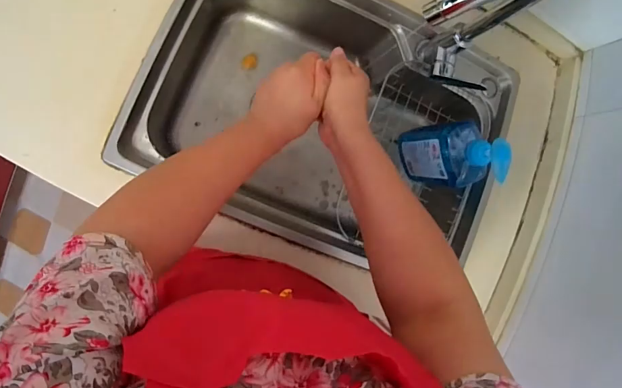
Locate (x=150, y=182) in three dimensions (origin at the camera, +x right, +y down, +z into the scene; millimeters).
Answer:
(-134, -8, 332)

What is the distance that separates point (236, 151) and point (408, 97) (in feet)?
1.503

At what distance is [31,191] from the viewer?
1.154 metres

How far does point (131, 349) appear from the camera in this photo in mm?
233

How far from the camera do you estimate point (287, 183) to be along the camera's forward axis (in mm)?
814

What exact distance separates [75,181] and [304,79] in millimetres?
390

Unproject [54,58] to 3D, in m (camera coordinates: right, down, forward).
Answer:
(-0.403, -0.204, 0.540)

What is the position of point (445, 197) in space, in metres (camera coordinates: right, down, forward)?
(0.253, 0.010, 0.755)

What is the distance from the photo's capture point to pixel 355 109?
0.431 meters

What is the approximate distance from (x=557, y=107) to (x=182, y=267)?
2.384ft

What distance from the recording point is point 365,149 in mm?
423

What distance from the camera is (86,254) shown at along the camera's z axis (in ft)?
0.875

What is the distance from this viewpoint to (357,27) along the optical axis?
2.756ft

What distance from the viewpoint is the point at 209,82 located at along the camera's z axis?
77.8cm

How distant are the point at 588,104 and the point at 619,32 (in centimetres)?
15.6

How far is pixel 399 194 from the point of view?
40.4cm
